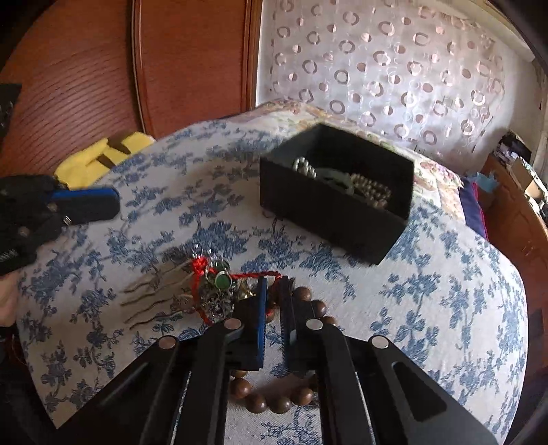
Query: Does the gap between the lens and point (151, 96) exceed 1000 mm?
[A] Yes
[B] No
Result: B
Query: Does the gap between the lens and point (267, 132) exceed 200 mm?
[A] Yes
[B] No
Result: A
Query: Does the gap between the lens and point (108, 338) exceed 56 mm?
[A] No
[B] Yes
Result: B
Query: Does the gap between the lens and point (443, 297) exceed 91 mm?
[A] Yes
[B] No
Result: A
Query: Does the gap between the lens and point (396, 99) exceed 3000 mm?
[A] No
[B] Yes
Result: A
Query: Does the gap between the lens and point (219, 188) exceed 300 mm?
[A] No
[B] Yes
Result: A
